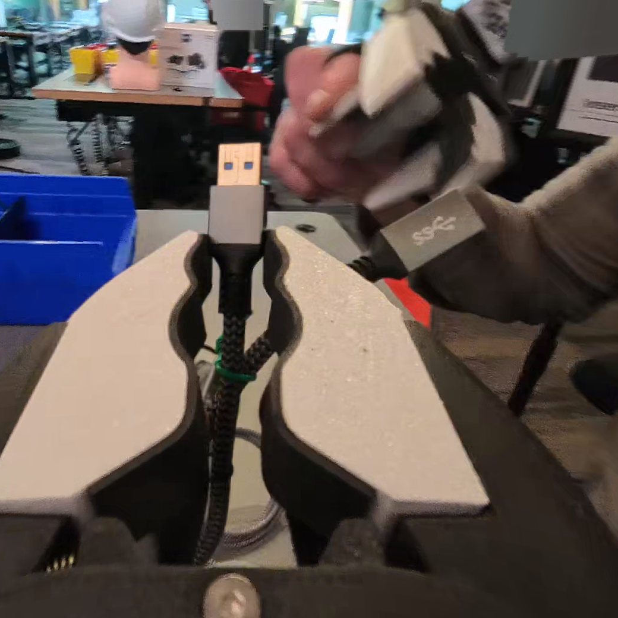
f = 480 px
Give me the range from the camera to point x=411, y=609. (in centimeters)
About 5.4 centimeters.

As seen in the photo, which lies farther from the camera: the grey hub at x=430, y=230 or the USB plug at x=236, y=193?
The grey hub.

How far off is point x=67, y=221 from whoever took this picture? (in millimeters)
About 596 millimeters.

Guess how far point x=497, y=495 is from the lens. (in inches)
About 2.8 inches.

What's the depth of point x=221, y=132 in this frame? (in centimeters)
About 246.3 centimeters.

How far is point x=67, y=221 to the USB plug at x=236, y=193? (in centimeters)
About 57.1 centimeters.

